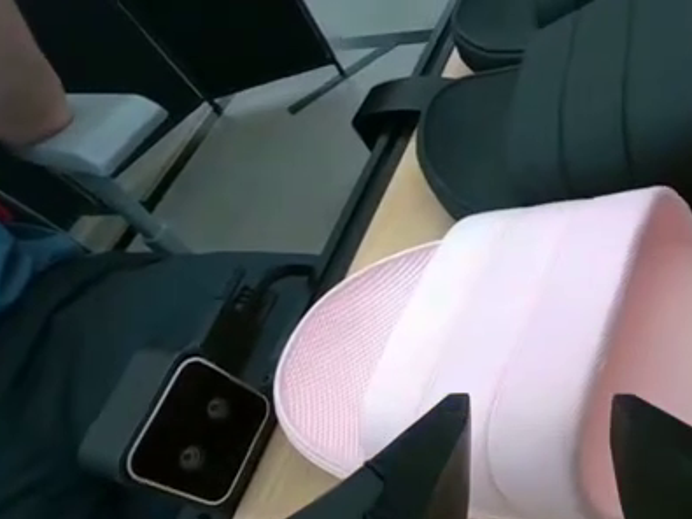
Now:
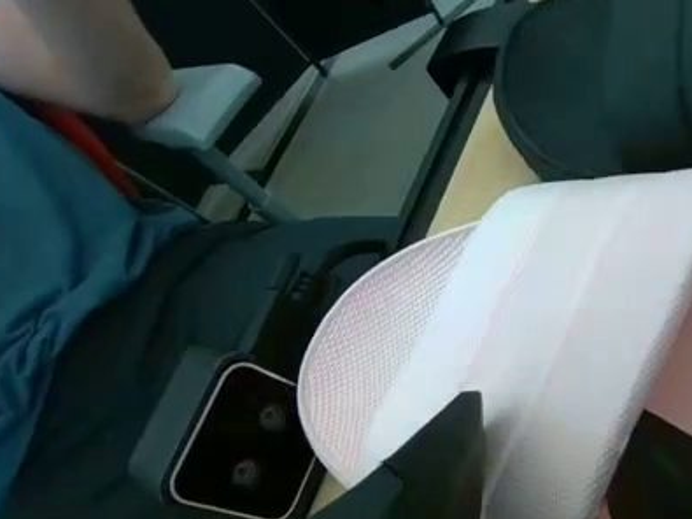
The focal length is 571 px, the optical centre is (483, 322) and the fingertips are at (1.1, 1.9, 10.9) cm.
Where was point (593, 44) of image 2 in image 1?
[497, 117]
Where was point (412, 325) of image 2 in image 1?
[382, 330]
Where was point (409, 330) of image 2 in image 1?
[379, 335]
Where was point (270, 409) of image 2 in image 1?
[216, 402]
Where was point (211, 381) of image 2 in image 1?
[167, 373]
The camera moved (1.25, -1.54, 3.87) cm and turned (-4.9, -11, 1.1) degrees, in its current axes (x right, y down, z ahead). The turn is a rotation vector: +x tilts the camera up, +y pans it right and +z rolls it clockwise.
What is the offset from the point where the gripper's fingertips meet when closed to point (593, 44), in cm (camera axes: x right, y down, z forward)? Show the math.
Match in image 1: (497, 117)
Lens distortion: small
With the camera's turn undone = (497, 117) rotated by (4.9, 11, -1.1) degrees = (606, 53)
Shift in x = 606 − 593 = 13 px
Pixels from centre = 606 − 483 = 123 px
Depth = (focal length × move right − pixels from centre × move ahead) ÷ shift = (571 × 1.25 − 123 × 3.87) ÷ 13 = (713.75 − 476.01) ÷ 13 = 237.74 ÷ 13 = 18.3 cm
Right of the camera = (x − centre x) × depth ÷ focal length = (593 − 483) × 18.3 ÷ 571 = 3.5 cm
Down from the camera = (y − centre y) × depth ÷ focal length = (44 − 322) × 18.3 ÷ 571 = -8.9 cm
Offset = (right, down, depth) − fingertips = (3.5, -8.9, 18.3) − (1.1, 1.9, 10.9) = (2.4, -10.8, 7.4) cm
Between the fingers? no
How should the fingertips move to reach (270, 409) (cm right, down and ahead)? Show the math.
Match in image 1: (216, 402)
Lens distortion: small
With the camera's turn undone = (216, 402) rotated by (4.9, 11, -1.1) degrees = (343, 353)
Shift in x = 343 − 270 = 73 px
Pixels from centre = 343 − 483 = -140 px
Depth = (focal length × move right − pixels from centre × move ahead) ÷ shift = (571 × 1.25 − (-140) × 3.87) ÷ 73 = (713.75 − (-541.8)) ÷ 73 = 1255.55 ÷ 73 = 17.2 cm
Right of the camera = (x − centre x) × depth ÷ focal length = (270 − 483) × 17.2 ÷ 571 = -6.4 cm
Down from the camera = (y − centre y) × depth ÷ focal length = (409 − 322) × 17.2 ÷ 571 = 2.6 cm
Offset = (right, down, depth) − fingertips = (-6.4, 2.6, 17.2) − (1.1, 1.9, 10.9) = (-7.5, 0.7, 6.3) cm
Between the fingers? no
